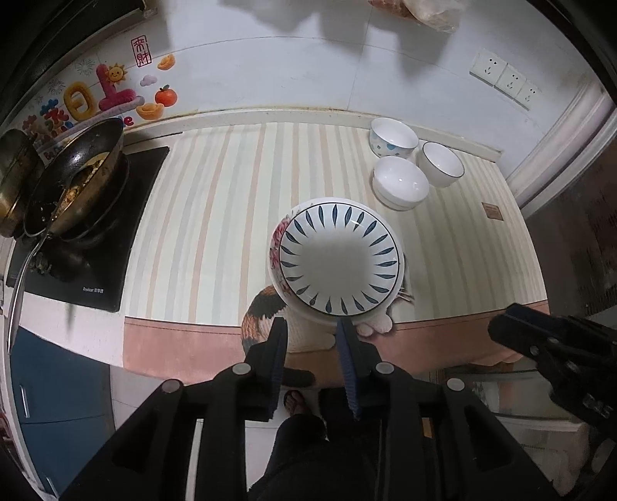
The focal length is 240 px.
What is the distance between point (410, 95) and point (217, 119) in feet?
1.51

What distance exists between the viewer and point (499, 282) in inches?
15.54

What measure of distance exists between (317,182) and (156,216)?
316mm

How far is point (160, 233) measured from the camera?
0.36m

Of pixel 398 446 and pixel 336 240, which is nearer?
pixel 398 446

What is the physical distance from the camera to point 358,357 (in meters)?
0.08

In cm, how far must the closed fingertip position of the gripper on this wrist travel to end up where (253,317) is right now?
21.8

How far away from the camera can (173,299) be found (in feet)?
1.07

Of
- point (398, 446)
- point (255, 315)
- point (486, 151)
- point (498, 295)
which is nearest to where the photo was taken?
point (398, 446)

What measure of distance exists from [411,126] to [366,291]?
0.46m

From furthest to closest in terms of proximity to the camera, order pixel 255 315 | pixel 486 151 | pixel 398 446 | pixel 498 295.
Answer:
pixel 486 151 > pixel 498 295 > pixel 255 315 > pixel 398 446

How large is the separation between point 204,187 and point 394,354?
0.44 meters

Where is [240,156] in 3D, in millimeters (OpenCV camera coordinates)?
(-146, -219, 441)

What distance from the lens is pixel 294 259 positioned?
0.34m

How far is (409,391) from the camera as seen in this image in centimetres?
6.1

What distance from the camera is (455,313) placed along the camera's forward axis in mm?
360

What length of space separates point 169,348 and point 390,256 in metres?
0.37

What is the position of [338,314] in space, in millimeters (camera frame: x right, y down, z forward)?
(37, 71, 314)

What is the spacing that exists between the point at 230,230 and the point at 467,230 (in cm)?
47.8

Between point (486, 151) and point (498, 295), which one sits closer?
point (498, 295)

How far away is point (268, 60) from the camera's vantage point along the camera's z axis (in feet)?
1.13

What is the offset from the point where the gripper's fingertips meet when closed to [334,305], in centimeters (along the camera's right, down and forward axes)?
(3.3, 2.4, 18.8)

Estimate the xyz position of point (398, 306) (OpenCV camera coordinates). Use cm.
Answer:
(14.0, 7.1, 35.6)

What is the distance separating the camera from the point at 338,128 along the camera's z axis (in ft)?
1.65

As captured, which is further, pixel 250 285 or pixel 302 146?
pixel 302 146

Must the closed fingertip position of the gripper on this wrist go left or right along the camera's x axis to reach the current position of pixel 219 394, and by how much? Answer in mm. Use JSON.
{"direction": "left", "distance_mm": 27}

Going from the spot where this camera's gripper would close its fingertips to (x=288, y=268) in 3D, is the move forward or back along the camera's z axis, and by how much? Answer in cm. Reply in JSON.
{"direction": "forward", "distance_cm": 19.5}
